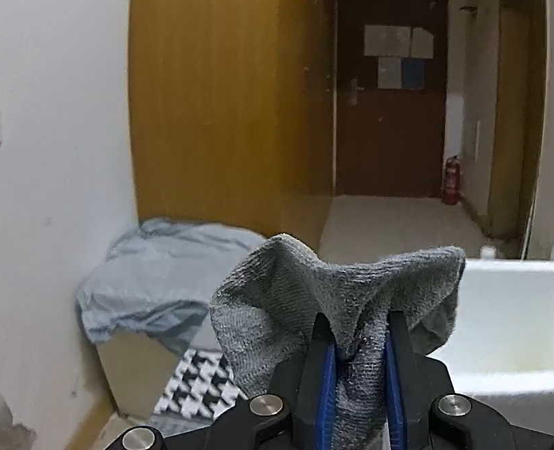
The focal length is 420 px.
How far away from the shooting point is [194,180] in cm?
155.3

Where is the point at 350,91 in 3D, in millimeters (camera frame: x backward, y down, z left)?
(-3739, -1252, -660)

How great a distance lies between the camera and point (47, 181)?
109.4 cm

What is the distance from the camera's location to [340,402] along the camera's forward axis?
104 millimetres

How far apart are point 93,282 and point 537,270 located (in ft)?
4.12

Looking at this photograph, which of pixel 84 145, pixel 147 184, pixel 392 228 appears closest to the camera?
pixel 84 145

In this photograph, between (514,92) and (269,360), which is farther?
(514,92)

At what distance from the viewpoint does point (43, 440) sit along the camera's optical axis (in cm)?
97.8

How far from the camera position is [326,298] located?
0.11m

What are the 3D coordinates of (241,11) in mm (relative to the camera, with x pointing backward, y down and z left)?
(-1320, -731, 150)

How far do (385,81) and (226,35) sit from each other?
266.1 cm

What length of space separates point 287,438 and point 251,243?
1.38 meters

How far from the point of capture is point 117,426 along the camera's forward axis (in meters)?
1.29

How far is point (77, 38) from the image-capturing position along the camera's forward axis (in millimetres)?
1130

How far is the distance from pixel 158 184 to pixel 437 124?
296.7cm

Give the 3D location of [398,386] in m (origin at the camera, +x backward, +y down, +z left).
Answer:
(-0.080, 0.034, -0.024)

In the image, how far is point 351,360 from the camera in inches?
4.21

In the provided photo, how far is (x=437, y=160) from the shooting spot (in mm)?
3770

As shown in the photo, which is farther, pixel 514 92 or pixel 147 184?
pixel 514 92

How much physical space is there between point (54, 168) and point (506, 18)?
9.087ft

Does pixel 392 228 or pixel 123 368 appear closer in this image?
pixel 123 368

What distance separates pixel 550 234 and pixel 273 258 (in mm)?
2127

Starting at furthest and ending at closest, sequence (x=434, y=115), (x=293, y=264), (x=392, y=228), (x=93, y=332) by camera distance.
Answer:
(x=434, y=115), (x=392, y=228), (x=93, y=332), (x=293, y=264)
